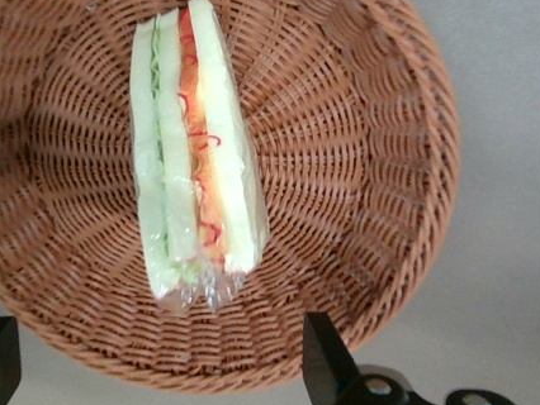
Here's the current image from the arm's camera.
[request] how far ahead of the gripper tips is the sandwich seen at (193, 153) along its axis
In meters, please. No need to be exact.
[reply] 0.06
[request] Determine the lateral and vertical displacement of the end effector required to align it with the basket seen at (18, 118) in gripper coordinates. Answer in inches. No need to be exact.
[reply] 5 to the left, 2 up
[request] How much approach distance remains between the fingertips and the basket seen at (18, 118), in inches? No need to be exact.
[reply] 6
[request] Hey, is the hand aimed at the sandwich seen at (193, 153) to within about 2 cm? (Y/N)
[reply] N
